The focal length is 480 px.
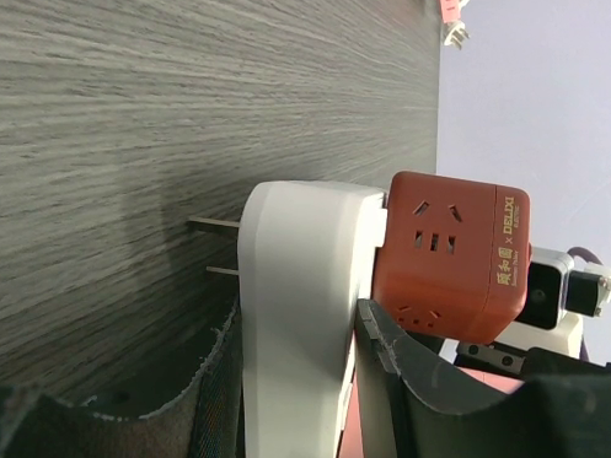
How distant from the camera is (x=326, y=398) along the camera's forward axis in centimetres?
13.7

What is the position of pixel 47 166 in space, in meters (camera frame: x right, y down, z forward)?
(-0.051, -0.012, 0.096)

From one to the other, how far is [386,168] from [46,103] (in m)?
0.302

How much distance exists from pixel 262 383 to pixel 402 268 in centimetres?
7.4

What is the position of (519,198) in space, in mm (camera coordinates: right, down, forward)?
(87, -12, 194)

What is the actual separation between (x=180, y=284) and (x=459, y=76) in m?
0.620

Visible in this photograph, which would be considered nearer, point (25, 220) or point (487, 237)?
point (25, 220)

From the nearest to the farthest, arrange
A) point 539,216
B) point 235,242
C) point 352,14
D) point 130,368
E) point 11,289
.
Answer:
point 11,289, point 130,368, point 235,242, point 352,14, point 539,216

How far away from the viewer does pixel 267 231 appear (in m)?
0.122

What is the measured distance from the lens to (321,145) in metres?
0.238

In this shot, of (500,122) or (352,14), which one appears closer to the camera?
(352,14)

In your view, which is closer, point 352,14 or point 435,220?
point 435,220

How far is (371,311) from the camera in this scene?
0.126 meters

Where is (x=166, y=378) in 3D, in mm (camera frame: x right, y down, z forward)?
(-24, 26, 83)

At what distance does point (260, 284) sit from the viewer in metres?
0.126

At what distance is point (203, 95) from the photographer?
0.473 ft

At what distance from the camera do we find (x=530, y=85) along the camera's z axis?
63.1 cm

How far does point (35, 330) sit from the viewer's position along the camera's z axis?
0.310 feet

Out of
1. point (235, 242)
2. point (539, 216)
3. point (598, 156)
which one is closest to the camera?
point (235, 242)

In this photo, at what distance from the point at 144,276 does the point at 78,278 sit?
2.1 centimetres

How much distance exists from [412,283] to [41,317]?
0.422ft

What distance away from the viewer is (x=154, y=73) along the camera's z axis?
12.4cm

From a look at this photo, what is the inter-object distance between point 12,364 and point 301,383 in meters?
0.073
